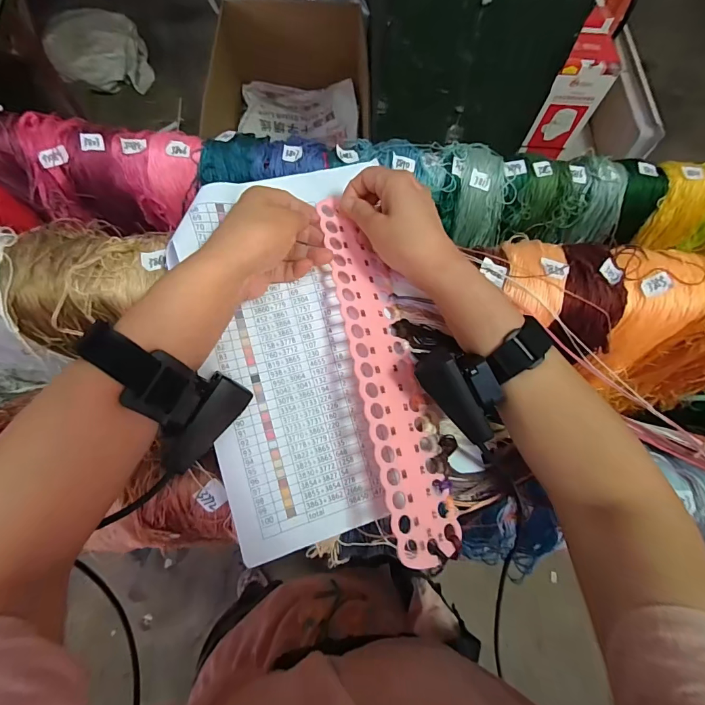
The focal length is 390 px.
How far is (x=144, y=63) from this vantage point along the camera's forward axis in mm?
1691

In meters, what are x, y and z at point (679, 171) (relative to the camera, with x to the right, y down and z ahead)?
(0.411, -0.228, 0.493)

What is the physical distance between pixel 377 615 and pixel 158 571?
1059mm

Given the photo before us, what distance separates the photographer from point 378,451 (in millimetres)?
279

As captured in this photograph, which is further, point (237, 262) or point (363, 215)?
point (363, 215)

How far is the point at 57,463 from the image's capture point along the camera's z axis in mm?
189

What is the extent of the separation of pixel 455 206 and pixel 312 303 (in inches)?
10.67

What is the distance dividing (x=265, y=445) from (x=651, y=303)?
354 mm

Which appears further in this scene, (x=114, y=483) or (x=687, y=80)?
(x=687, y=80)

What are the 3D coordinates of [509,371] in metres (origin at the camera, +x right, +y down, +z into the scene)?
(0.108, 0.013, 0.270)

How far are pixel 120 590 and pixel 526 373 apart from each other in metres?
1.349

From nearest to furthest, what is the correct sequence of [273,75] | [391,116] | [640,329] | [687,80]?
1. [640,329]
2. [391,116]
3. [273,75]
4. [687,80]

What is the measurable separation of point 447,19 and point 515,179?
1.524 feet

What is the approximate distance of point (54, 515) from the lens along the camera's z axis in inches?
7.47

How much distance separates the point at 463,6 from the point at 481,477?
0.819 meters

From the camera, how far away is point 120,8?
1739 mm

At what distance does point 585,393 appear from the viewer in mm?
260

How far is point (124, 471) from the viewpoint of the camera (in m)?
0.223

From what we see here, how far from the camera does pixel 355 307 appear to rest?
0.312 m

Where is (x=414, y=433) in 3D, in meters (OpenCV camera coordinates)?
(0.047, 0.062, 0.300)

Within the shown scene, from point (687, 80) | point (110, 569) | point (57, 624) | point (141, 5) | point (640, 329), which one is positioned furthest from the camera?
point (141, 5)

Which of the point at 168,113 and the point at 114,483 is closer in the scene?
the point at 114,483

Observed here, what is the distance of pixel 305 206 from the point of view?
1.069 feet
